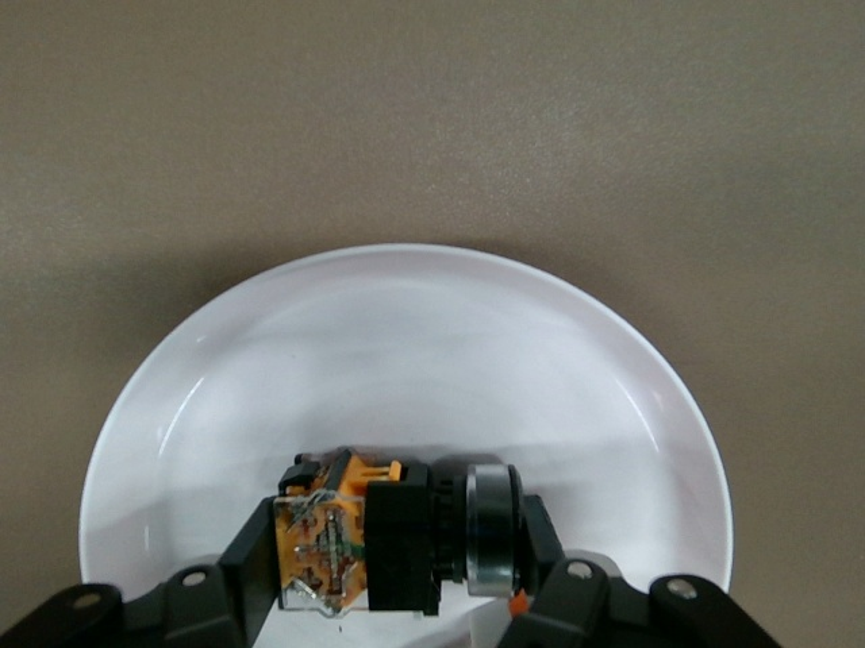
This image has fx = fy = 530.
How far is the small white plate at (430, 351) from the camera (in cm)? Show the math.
Actual size ≈ 16.3 cm
Opposite edges: (106, 424), (699, 412)
Size in the image = √((699 − 106)² + (424 − 412)²) = 593 px
Distance from the camera = focal length × actual size ÷ size in the image = 530 × 16.3 ÷ 593 = 14.6 cm
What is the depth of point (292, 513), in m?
0.14
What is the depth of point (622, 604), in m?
0.11
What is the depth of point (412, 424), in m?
0.16
